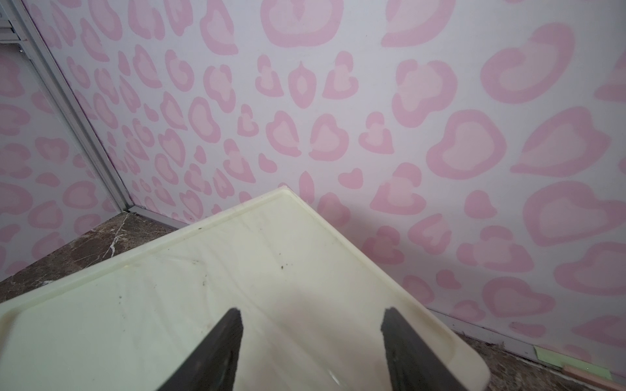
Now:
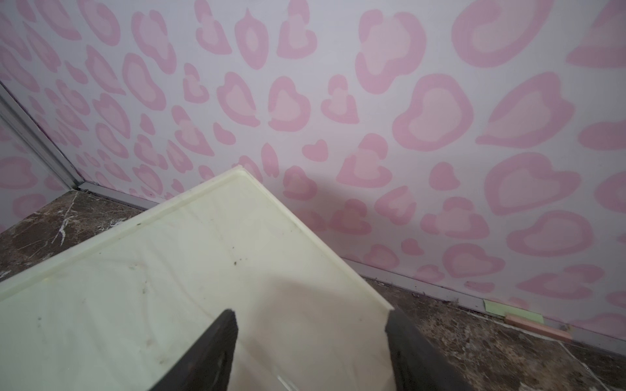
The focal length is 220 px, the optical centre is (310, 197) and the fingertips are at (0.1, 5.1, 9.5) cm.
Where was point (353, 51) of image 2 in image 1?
[390, 92]
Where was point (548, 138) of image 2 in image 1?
[586, 167]
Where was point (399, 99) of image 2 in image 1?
[432, 131]
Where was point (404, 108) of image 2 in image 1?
[438, 139]
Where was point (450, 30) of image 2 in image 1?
[479, 73]
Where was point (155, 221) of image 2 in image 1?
[213, 227]
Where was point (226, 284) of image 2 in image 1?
[274, 284]
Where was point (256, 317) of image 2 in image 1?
[301, 314]
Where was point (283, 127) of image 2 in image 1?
[322, 157]
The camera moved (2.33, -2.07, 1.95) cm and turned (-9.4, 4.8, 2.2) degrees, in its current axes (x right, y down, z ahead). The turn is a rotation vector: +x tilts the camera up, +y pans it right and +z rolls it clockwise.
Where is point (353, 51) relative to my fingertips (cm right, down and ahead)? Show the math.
In image 1: (390, 92)
Lens distortion: small
With the camera's turn undone = (390, 92) rotated by (9.4, -4.8, -2.2) degrees = (371, 44)
Shift in x = 371 - 353 = 18 px
Pixels from centre = 371 - 310 = 61 px
Depth = (focal length * move right - pixels from centre * move ahead) / shift = (220 * 2.33 - 61 * 1.95) / 18 = (512.6 - 118.95) / 18 = 393.65 / 18 = 21.9 cm
Right of the camera ≈ 4.4 cm
Down from the camera ≈ -13.6 cm
Offset = (right, down, depth) - fingertips = (4.4, -13.6, 21.9) - (0.1, 5.1, 9.5) = (4.3, -18.7, 12.4) cm
Would the fingertips close on that exact spot? no
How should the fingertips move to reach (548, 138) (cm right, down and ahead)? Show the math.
In image 1: (586, 167)
Lens distortion: small, but non-square pixels can throw off triangulation
Depth ≈ 19.8 cm
Right of the camera ≈ 21.5 cm
Down from the camera ≈ -5.0 cm
Offset = (right, down, depth) - fingertips = (21.5, -5.0, 19.8) - (0.1, 5.1, 9.5) = (21.4, -10.1, 10.3) cm
Would the fingertips close on that exact spot? no
